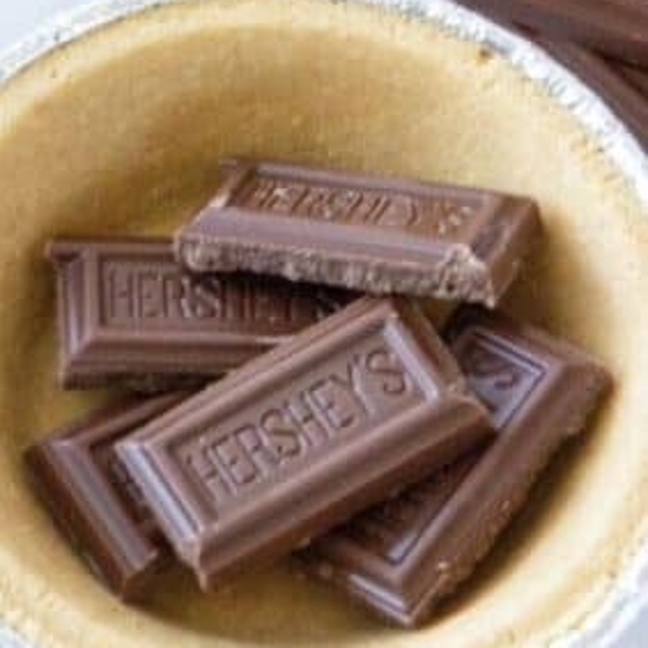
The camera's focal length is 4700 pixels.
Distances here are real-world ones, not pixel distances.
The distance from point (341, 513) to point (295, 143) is 4cm.
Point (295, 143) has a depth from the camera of 49cm.
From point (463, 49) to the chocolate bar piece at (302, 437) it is 4cm.
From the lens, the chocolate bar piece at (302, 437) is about 46cm away.
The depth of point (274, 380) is 47cm.
